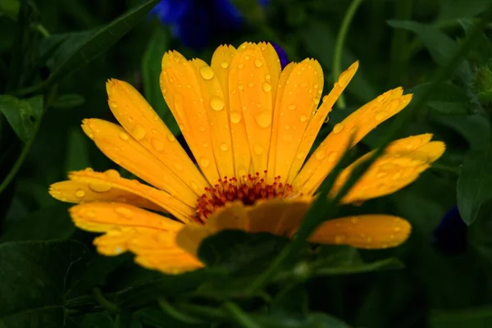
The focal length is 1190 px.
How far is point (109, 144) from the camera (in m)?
0.18
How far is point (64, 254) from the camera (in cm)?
17.7
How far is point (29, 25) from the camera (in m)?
0.20
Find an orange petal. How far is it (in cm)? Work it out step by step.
Position in the image: (116, 192)
Edges: (51, 185), (193, 210)
Apparent size = sqrt((193 - 51)^2 + (210 - 185)^2) = 144 px
Actual size ≈ 2.1 cm
Distance = focal length * actual size / apparent size = 1190 * 2.1 / 144 = 17.4 cm
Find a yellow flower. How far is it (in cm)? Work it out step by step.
Position in the image: (234, 157)
Edges: (53, 184), (444, 144)
Apparent size = sqrt((444 - 53)^2 + (184 - 144)^2) = 393 px
Actual size ≈ 6.1 cm
Distance = focal length * actual size / apparent size = 1190 * 6.1 / 393 = 18.5 cm
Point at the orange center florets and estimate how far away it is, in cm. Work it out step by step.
Position in the image: (239, 193)
Edges: (197, 202), (291, 184)
Apparent size = sqrt((291 - 197)^2 + (202 - 184)^2) = 96 px
Actual size ≈ 1.6 cm
Distance = focal length * actual size / apparent size = 1190 * 1.6 / 96 = 19.8 cm
